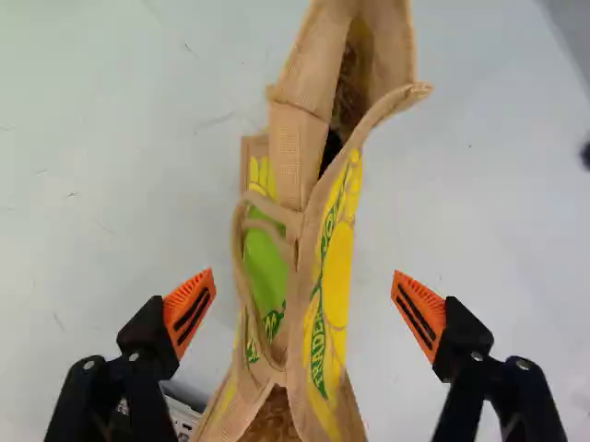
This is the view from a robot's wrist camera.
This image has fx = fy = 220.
camera depth of the surface at (486, 164) - 46.2 centimetres
camera depth of the surface at (479, 231) - 49.2 centimetres
camera depth of the tan-and-yellow fabric bag near (332, 276) - 31.3 centimetres
camera depth of the surface at (194, 304) - 14.5 centimetres
camera depth of the surface at (437, 45) - 41.0 centimetres
camera depth of the surface at (286, 211) - 17.8 centimetres
d(the tan-and-yellow fabric bag near (332, 276), the surface at (220, 217)) - 27.1 centimetres
depth at the surface at (220, 217) - 45.5 centimetres
